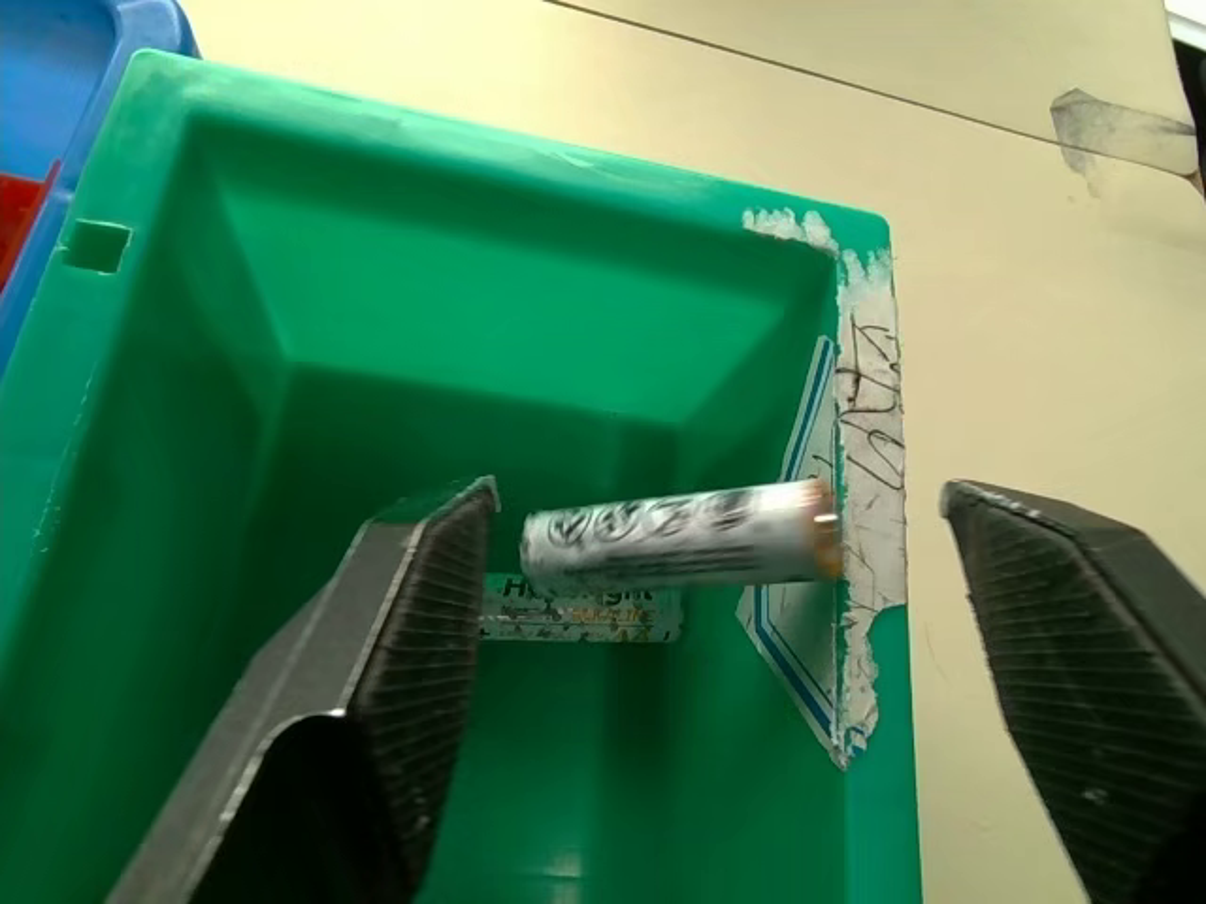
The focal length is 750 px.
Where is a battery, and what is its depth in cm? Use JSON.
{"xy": [750, 535], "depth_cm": 10.9}
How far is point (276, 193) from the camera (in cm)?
12.3
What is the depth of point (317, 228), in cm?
12.9
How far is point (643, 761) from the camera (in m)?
0.17
